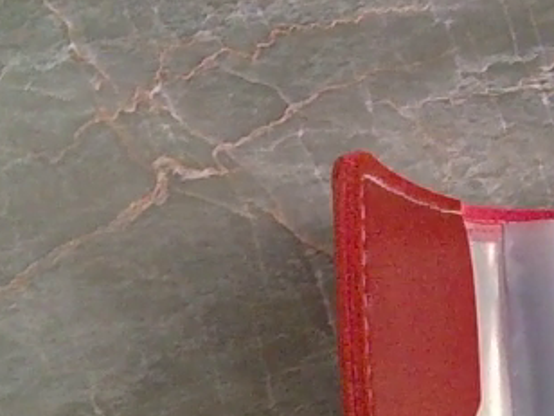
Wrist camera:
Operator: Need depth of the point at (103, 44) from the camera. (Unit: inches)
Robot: I'd estimate 5.9 in.
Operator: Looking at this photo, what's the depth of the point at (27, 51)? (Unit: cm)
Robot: It's roughly 14.9 cm from the lens.
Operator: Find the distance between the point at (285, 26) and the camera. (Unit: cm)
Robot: 15.6 cm, roughly.
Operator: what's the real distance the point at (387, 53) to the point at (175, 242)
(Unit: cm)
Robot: Approximately 6.2 cm.
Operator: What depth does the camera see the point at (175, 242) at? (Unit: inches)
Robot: Looks like 5.8 in.
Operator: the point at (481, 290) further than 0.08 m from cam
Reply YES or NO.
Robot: YES.
